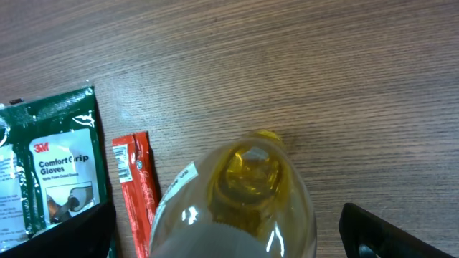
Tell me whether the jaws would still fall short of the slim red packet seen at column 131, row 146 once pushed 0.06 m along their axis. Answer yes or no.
yes
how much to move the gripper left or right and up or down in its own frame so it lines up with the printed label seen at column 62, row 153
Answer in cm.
To center the printed label seen at column 62, row 153 on the tool axis, the gripper moves 15.2 cm to the left and 3.8 cm down.
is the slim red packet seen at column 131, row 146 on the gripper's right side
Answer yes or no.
no
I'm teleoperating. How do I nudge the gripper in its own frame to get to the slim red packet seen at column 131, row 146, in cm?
It's 8.5 cm to the left, 2.8 cm down and 10.7 cm forward in the gripper's frame.
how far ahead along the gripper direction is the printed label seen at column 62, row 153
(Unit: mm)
It's 111 mm.
